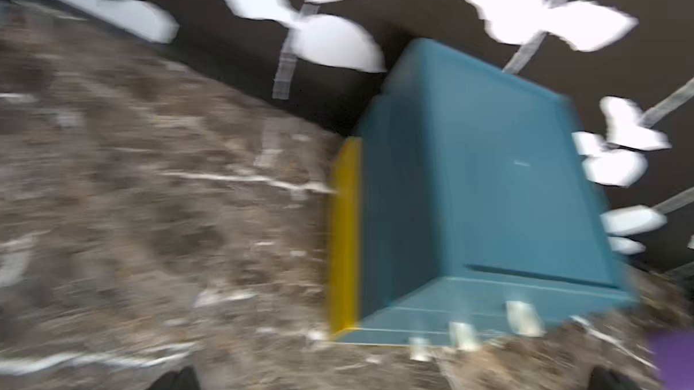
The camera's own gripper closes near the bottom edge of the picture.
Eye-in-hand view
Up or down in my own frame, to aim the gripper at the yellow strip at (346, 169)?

down

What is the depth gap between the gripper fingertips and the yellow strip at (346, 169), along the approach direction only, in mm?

356 millimetres

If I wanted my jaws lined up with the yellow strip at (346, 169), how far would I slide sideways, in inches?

left by 2.5 inches

